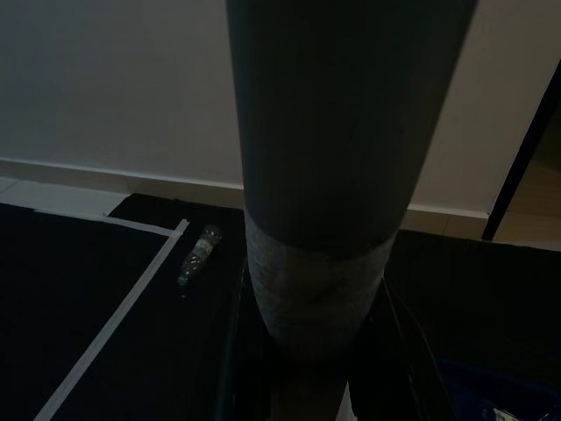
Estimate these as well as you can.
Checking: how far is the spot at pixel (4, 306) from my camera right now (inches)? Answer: 33.3 in
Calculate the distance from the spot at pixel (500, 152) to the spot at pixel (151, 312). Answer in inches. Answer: 34.6 in
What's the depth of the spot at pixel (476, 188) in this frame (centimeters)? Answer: 87.1 cm
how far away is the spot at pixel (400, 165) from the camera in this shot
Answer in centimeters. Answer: 5.3 cm
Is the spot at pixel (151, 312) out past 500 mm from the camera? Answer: yes
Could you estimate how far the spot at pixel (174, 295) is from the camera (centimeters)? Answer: 84.4 cm
